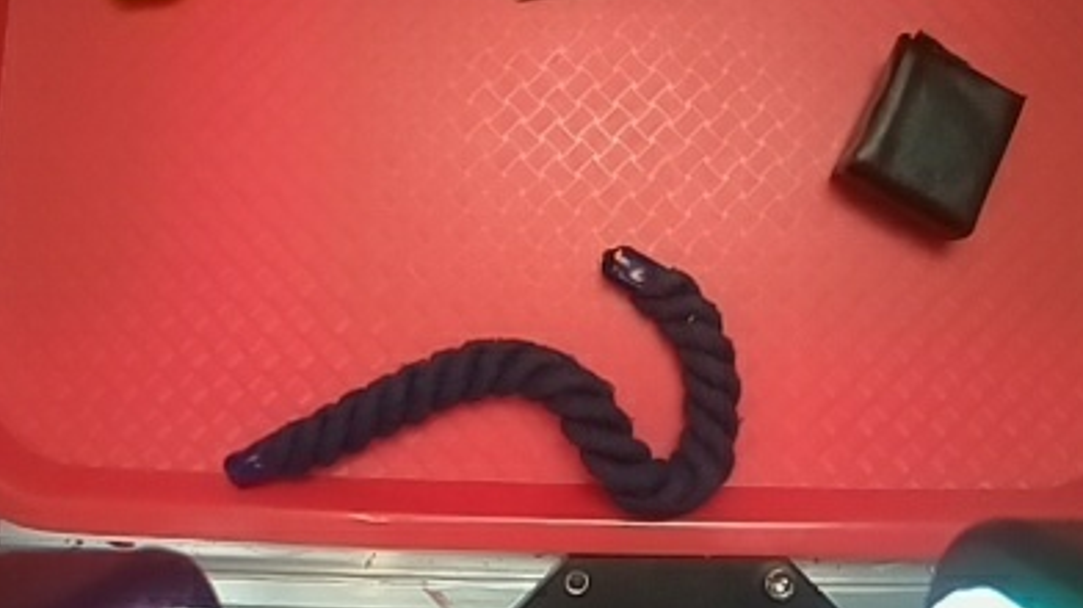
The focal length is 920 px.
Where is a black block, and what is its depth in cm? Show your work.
Pixel: (932, 134)
Edge pixels: (896, 212), (968, 66)
Size in pixels = sqrt((968 - 896)^2 + (212 - 66)^2) = 163 px
Physical size: about 5.1 cm
Distance = focal length * physical size / size in pixels = 920 * 5.1 / 163 = 28.8 cm
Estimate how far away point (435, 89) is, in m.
0.297
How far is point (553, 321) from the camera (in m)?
0.289
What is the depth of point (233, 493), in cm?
28.2
